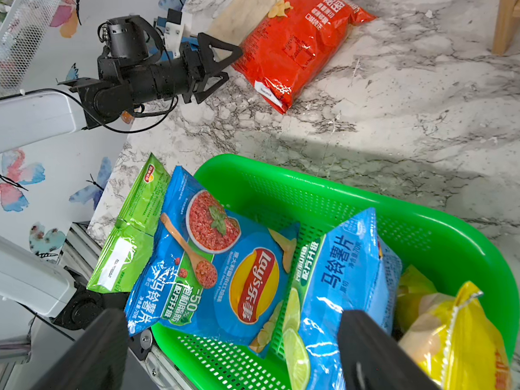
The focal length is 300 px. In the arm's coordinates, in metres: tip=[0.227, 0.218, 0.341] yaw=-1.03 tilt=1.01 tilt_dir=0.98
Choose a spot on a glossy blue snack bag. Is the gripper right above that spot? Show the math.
Glossy blue snack bag: at (347, 274)
Going straight down, the gripper lands at: (382, 310)
Error right in the image ≈ 0.006 m (as if seen from straight overhead; perspective puts the point's pixel left of the landing spot)
Error up in the image ≈ 0.026 m
Image right, in the arm's axes = (cos(yaw), sin(yaw)) = (cos(-1.03), sin(-1.03)) = (0.515, -0.857)
Image up, in the arm's axes = (-sin(yaw), cos(yaw)) = (0.857, 0.515)
Move = error right × image right + error up × image up = 0.006 × (0.515, -0.857) + 0.026 × (0.857, 0.515) = (0.025, 0.008) m
Goal = tip + move = (0.227, 0.218) + (0.025, 0.008) = (0.252, 0.226) m
Length of the move = √(0.025² + 0.008²) = 0.026 m
Lined up (within 0.02 m)? 0.026 ≥ 0.02, so no
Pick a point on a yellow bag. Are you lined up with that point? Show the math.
Yellow bag: at (452, 342)
Going straight down, the gripper lands at: (382, 310)
Error right in the image ≈ 0.060 m
Error up in the image ≈ -0.010 m
Image right, in the arm's axes = (cos(yaw), sin(yaw)) = (cos(-1.03), sin(-1.03)) = (0.515, -0.857)
Image up, in the arm's axes = (-sin(yaw), cos(yaw)) = (0.857, 0.515)
Move = error right × image right + error up × image up = 0.060 × (0.515, -0.857) + (-0.010) × (0.857, 0.515) = (0.022, -0.057) m
Goal = tip + move = (0.227, 0.218) + (0.022, -0.057) = (0.249, 0.161) m
Length of the move = √(0.022² + (-0.057)²) = 0.061 m
Lined up (within 0.02 m)? 0.061 ≥ 0.02, so no
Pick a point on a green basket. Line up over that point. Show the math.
Green basket: at (449, 235)
Going straight down, the gripper lands at: (382, 310)
Error right in the image ≈ 0.078 m
Error up in the image ≈ 0.059 m
Image right, in the arm's axes = (cos(yaw), sin(yaw)) = (cos(-1.03), sin(-1.03)) = (0.515, -0.857)
Image up, in the arm's axes = (-sin(yaw), cos(yaw)) = (0.857, 0.515)
Move = error right × image right + error up × image up = 0.078 × (0.515, -0.857) + 0.059 × (0.857, 0.515) = (0.091, -0.036) m
Goal = tip + move = (0.227, 0.218) + (0.091, -0.036) = (0.318, 0.182) m
Length of the move = √(0.091² + (-0.036)²) = 0.098 m
Lined up before the move (within 0.02 m)? 0.098 ≥ 0.02, so no
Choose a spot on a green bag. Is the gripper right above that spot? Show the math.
Green bag: at (127, 248)
Going straight down, the gripper lands at: (382, 310)
Error right in the image ≈ -0.239 m
Error up in the image ≈ 0.059 m
Image right, in the arm's axes = (cos(yaw), sin(yaw)) = (cos(-1.03), sin(-1.03)) = (0.515, -0.857)
Image up, in the arm's axes = (-sin(yaw), cos(yaw)) = (0.857, 0.515)
Move = error right × image right + error up × image up = -0.239 × (0.515, -0.857) + 0.059 × (0.857, 0.515) = (-0.073, 0.235) m
Goal = tip + move = (0.227, 0.218) + (-0.073, 0.235) = (0.154, 0.453) m
Length of the move = √((-0.073)² + 0.235²) = 0.246 m
Lined up (within 0.02 m)? 0.246 ≥ 0.02, so no
